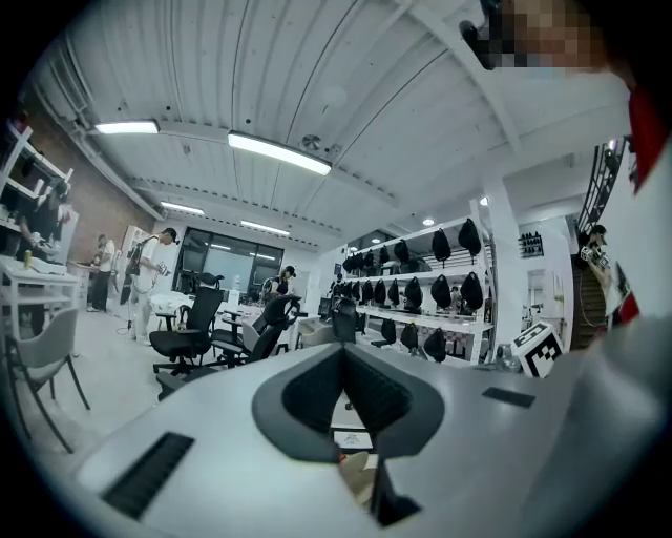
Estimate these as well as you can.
I need to know which is nearer the camera, the point at column 245, row 269 or the point at column 391, row 178.
=> point at column 391, row 178
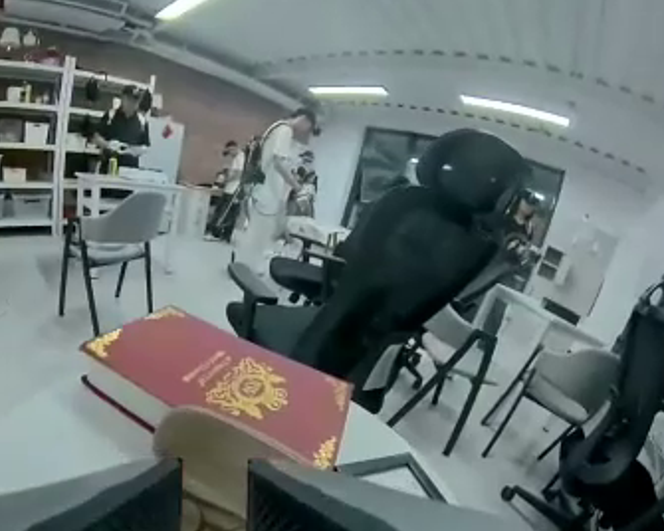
I need to know which is nearer the camera, the point at column 466, row 484 or the point at column 185, row 68.
=> point at column 466, row 484
